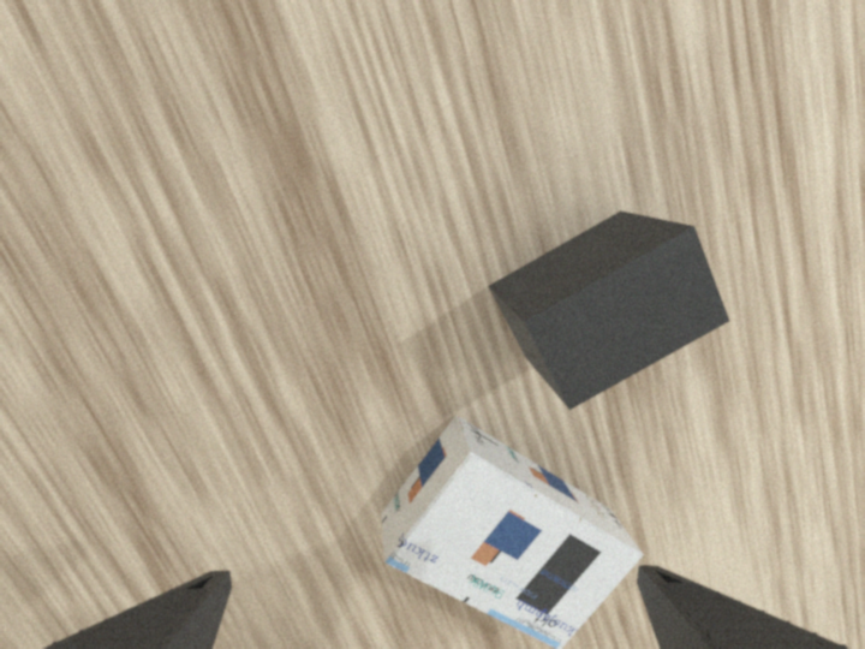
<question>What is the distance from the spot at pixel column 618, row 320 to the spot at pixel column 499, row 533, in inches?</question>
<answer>3</answer>
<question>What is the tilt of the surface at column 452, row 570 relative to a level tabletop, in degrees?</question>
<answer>0</answer>
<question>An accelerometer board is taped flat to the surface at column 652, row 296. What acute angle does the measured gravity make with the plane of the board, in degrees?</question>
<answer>90</answer>
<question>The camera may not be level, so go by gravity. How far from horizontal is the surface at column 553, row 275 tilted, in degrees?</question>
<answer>90</answer>
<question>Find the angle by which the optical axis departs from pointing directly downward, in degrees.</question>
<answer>18</answer>
